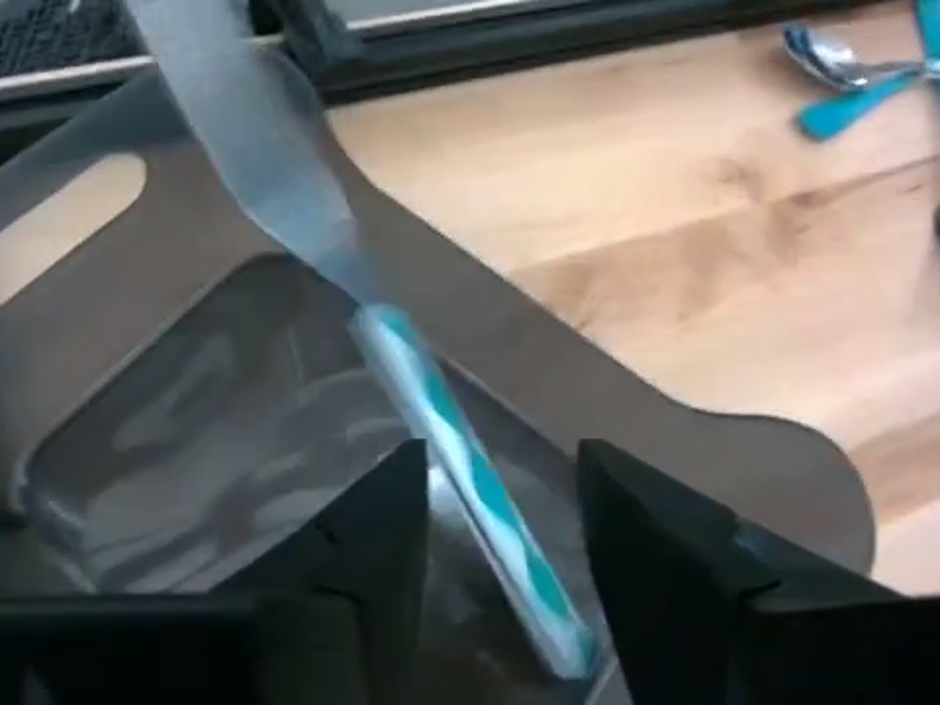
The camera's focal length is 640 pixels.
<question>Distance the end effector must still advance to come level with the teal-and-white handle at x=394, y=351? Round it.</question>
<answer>2 inches</answer>
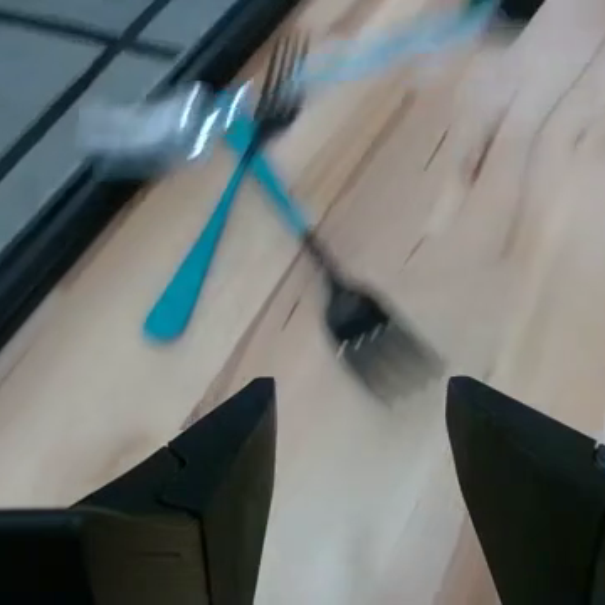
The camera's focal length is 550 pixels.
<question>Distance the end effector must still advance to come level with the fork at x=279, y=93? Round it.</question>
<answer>8 inches</answer>
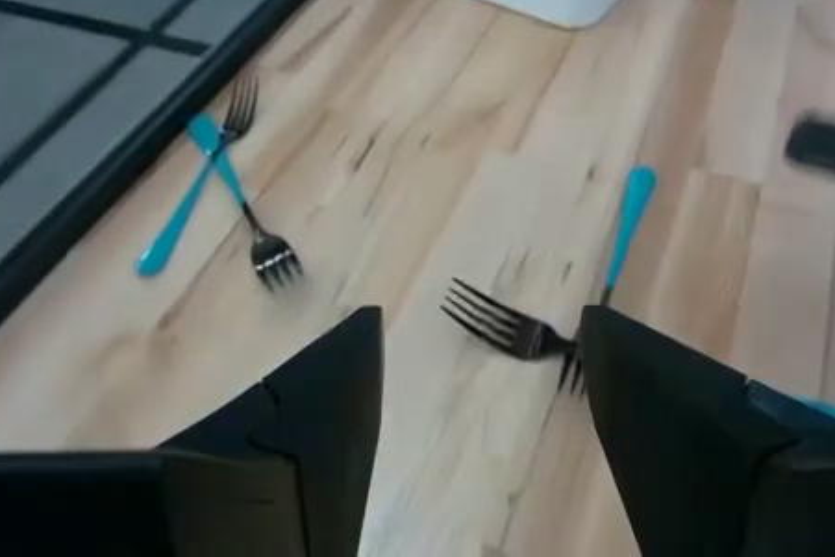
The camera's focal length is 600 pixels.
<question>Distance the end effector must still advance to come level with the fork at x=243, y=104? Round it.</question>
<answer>15 inches</answer>
